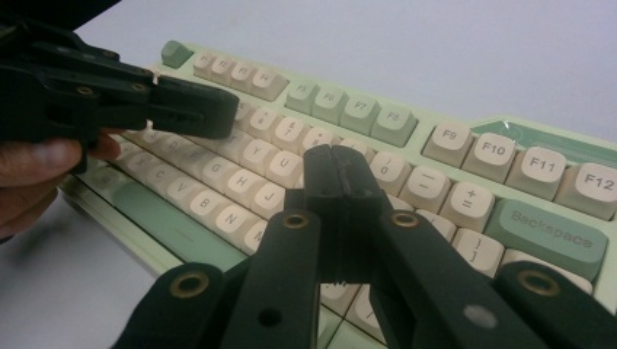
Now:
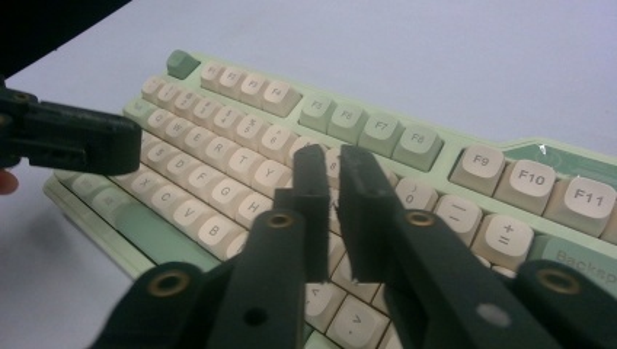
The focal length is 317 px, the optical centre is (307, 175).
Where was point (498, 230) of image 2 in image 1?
[462, 195]
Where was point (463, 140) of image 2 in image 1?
[435, 118]
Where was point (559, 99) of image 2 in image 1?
[530, 84]
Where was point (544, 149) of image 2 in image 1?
[508, 124]
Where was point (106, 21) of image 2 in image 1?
[103, 16]
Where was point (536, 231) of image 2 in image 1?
[497, 197]
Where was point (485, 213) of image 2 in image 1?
[453, 182]
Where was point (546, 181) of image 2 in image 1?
[506, 151]
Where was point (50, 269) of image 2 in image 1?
[50, 246]
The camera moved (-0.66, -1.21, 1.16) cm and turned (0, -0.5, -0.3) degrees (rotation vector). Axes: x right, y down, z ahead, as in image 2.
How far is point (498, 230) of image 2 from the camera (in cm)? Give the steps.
In image 1: (462, 195)
Lens distortion: small
With the camera's turn undone = (462, 195) rotated by (0, 0.5, 0.3) degrees = (465, 196)
Parallax in y = 196 - 230 = -34 px
Pixels from centre = 196 - 175 = 21 px
Depth = (focal length * move down - pixels from centre * move ahead) / parallax = (317 * (-1.21) - 21 * 1.16) / (-34) = (-383.57 - 24.36) / (-34) = -407.93 / (-34) = 12.0 cm
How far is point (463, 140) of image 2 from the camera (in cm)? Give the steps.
In image 1: (435, 118)
Lens distortion: small
With the camera's turn undone = (435, 118) rotated by (0, 0.5, 0.3) degrees = (439, 118)
Parallax in x = 439 - 463 = -24 px
Pixels from centre = 439 - 307 = 132 px
Depth = (focal length * move right - pixels from centre * move ahead) / parallax = (317 * (-0.66) - 132 * 1.16) / (-24) = (-209.22 - 153.12) / (-24) = -362.34 / (-24) = 15.1 cm
